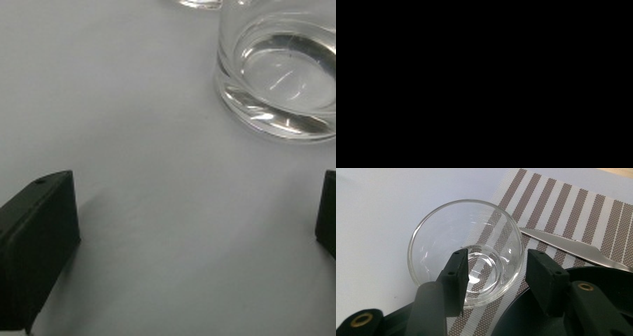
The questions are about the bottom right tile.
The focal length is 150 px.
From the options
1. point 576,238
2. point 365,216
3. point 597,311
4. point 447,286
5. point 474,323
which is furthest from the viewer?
point 365,216

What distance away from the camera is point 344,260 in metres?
0.188

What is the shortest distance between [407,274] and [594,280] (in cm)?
20.2

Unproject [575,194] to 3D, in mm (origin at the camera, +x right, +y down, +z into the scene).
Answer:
(127, -80, 210)

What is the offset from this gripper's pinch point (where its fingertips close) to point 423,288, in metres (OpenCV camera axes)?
(-0.035, 0.010, -0.046)

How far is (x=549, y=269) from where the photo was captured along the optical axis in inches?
2.99

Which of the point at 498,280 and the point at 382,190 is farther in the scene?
the point at 382,190

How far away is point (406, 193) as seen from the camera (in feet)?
0.728

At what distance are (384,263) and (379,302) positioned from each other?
0.045 m

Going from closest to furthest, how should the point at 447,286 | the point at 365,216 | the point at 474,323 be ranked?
the point at 447,286 < the point at 474,323 < the point at 365,216

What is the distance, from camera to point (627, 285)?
0.478ft

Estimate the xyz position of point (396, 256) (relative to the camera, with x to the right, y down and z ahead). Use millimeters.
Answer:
(-109, 6, 188)

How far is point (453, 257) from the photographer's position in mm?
90

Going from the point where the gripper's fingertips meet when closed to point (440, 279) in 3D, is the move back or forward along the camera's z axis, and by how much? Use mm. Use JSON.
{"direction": "back", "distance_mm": 40}

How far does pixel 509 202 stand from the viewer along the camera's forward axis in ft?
0.687

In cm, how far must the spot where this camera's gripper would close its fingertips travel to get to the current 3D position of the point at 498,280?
6.5

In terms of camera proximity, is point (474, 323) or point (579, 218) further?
point (579, 218)

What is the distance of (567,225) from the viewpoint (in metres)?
0.194

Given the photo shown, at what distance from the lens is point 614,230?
0.189 meters

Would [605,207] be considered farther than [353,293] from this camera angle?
Yes

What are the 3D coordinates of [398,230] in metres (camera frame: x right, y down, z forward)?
(-0.113, -0.028, 0.200)

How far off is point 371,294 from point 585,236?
0.865ft

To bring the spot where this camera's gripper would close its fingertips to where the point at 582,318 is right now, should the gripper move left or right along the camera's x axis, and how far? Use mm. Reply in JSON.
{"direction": "right", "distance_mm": 27}

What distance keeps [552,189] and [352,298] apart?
0.287 metres

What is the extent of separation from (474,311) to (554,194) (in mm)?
187

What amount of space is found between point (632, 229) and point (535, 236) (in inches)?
4.77

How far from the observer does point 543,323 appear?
5.88 inches
